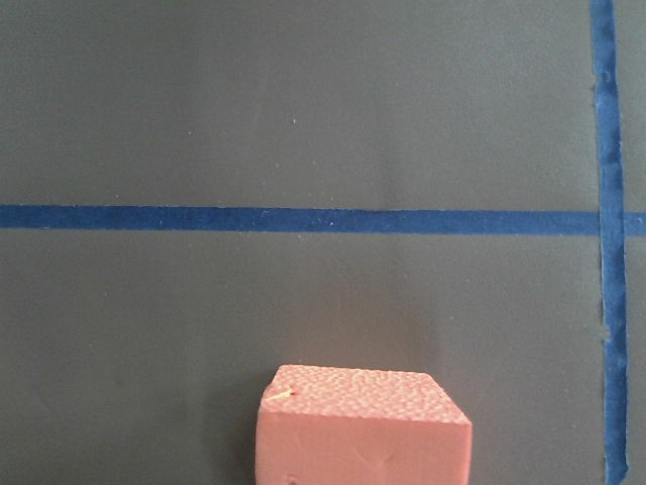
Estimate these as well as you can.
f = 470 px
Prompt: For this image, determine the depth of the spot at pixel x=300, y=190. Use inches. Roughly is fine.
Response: 8 inches from the camera.

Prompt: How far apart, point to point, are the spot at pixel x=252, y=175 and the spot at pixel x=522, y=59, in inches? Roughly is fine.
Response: Estimated: 5 inches.

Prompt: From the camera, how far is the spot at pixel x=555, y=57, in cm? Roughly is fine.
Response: It's 20 centimetres away.

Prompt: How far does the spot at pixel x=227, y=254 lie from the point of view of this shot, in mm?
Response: That's 193 millimetres.

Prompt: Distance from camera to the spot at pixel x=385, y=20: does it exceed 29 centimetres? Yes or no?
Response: No.

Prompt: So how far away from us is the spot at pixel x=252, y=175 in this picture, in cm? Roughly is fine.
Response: It's 19 centimetres away.

